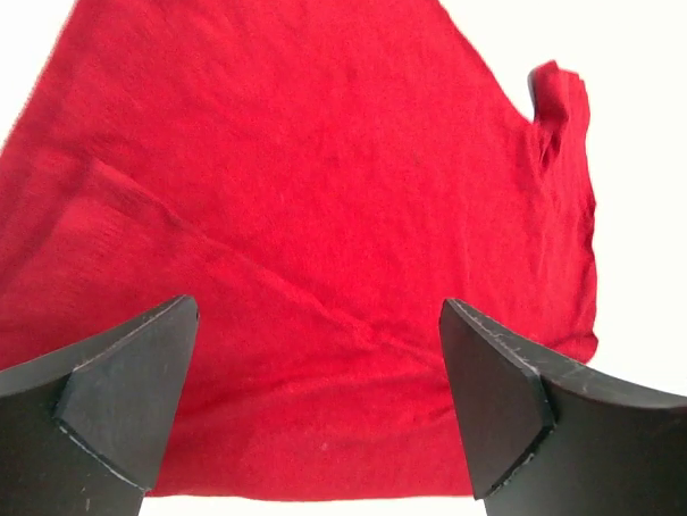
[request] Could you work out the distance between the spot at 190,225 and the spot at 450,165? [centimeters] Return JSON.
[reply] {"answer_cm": 21.9}
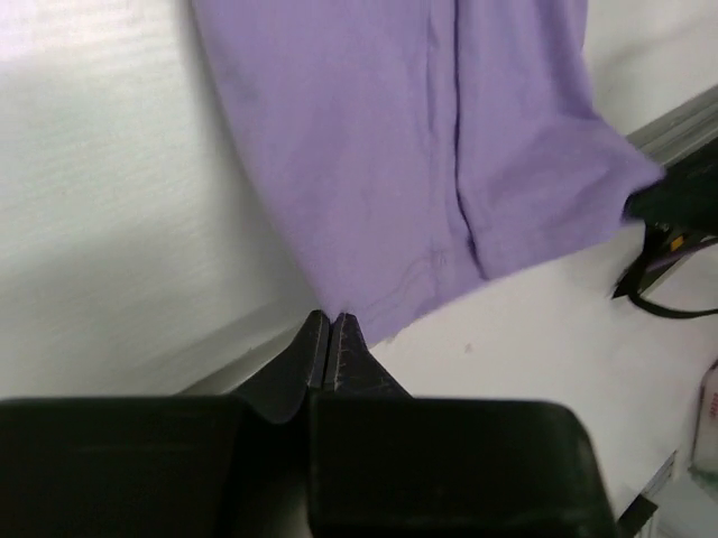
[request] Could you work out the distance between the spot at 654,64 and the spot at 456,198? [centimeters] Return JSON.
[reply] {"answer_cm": 22.0}
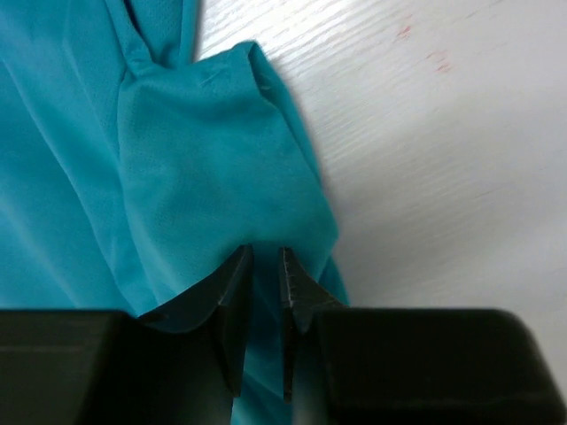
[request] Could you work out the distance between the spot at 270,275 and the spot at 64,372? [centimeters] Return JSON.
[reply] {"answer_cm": 12.3}
